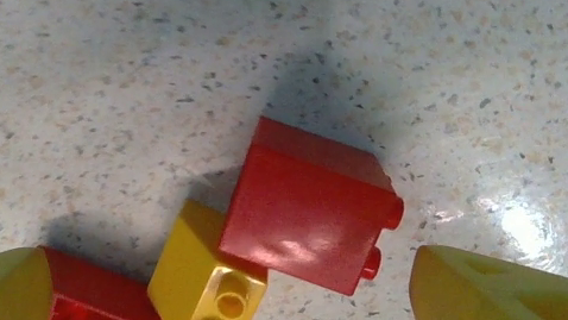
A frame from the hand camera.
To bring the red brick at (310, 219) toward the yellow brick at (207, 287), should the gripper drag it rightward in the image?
no

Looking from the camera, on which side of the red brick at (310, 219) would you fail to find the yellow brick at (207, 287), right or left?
right

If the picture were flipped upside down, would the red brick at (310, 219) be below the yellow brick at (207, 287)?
yes

